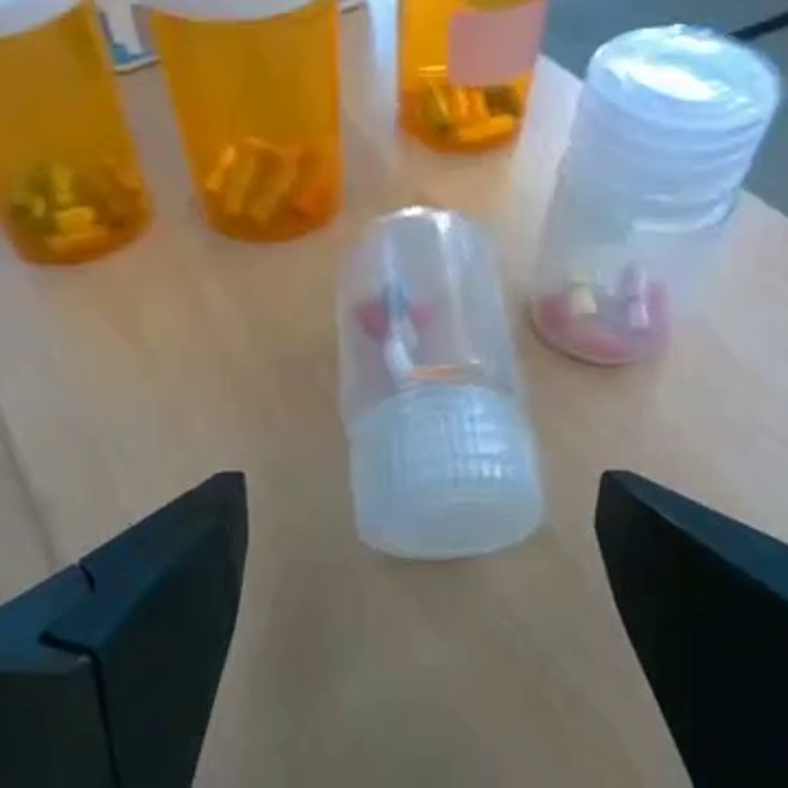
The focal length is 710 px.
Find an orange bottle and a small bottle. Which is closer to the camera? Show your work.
Orange bottle: pixel (248, 51), depth ≈ 14.6 cm
Small bottle: pixel (471, 40), depth ≈ 18.9 cm
Depths: 14.6 < 18.9
Closer: orange bottle
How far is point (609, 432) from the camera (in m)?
0.154
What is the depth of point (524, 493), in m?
0.118
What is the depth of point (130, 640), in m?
0.065
